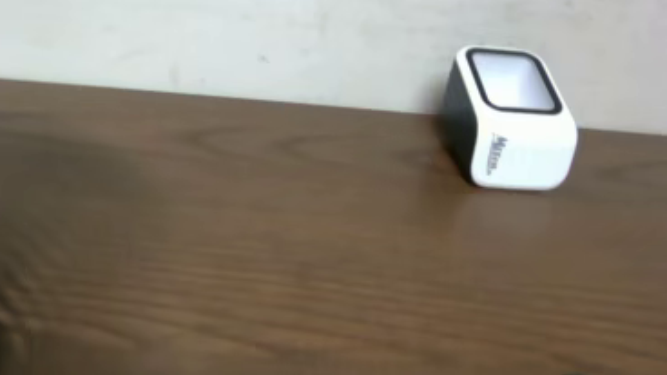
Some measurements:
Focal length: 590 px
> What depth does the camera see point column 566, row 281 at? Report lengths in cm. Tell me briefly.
Approximately 42.2 centimeters.
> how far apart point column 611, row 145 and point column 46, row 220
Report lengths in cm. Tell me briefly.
They're about 54.4 centimeters apart.
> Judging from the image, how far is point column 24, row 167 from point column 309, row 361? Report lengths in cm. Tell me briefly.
roughly 27.9 centimeters
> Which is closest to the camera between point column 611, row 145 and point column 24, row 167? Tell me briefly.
That would be point column 24, row 167.
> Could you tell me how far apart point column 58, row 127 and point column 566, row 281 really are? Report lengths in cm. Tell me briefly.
Roughly 42.5 centimeters in a straight line.
